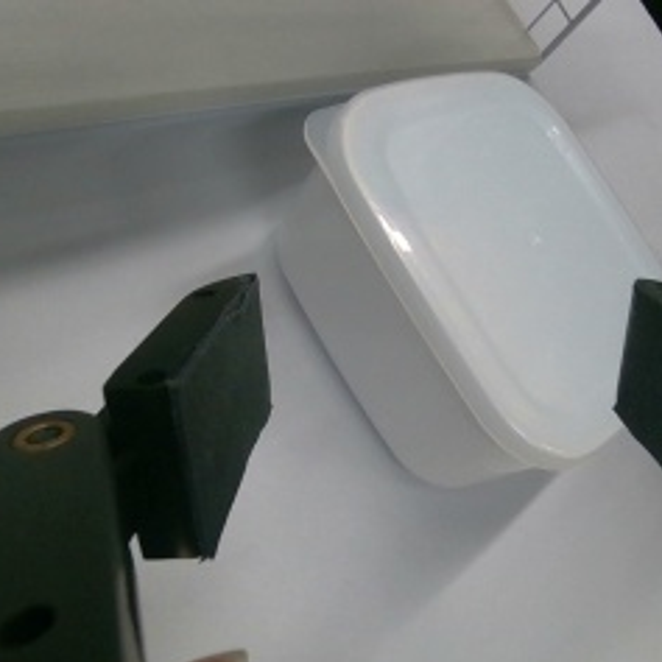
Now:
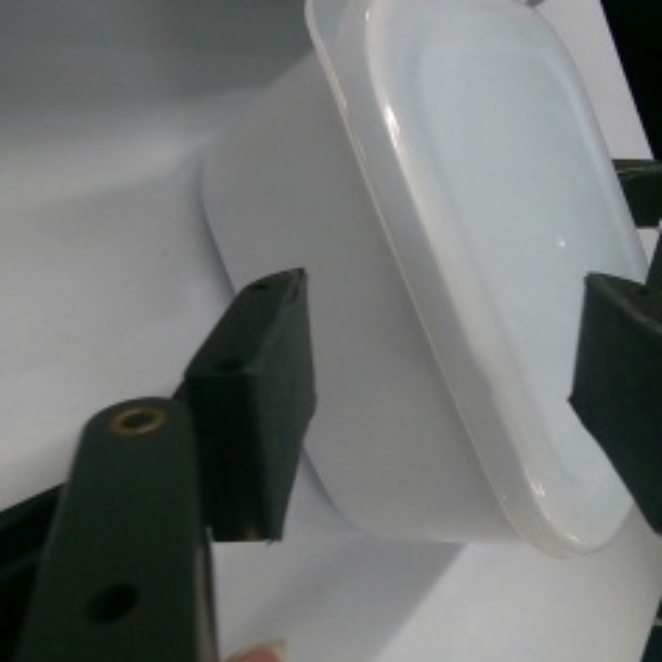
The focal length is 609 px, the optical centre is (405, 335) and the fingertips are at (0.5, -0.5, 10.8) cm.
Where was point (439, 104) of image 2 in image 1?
[410, 164]
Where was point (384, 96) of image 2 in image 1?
[356, 173]
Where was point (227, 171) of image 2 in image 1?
[291, 238]
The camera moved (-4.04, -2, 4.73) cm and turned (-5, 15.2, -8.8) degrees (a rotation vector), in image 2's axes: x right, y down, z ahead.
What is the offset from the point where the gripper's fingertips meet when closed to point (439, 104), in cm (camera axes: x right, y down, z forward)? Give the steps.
Match in image 1: (410, 164)
Lens distortion: small
Without the rotation = (410, 164) rotated by (5, -15.2, 8.8) degrees = (276, 89)
Shift in x = 276 - 439 = -163 px
Pixels from centre = 276 - 405 = -129 px
Depth = (focal length · move right - pixels from centre · move ahead) / shift = (609 · (-4.04) - (-129) · 4.73) / (-163) = (-2460.36 - (-610.17)) / (-163) = -1850.19 / (-163) = 11.4 cm
Right of the camera = (x - centre x) · depth / focal length = (439 - 405) · 11.4 / 609 = 0.6 cm
Down from the camera = (y - centre y) · depth / focal length = (104 - 335) · 11.4 / 609 = -4.3 cm
Offset = (right, down, depth) - fingertips = (0.6, -4.3, 11.4) - (0.5, -0.5, 10.8) = (0.1, -3.8, 0.6) cm
Would closing now pinch that exact spot? no
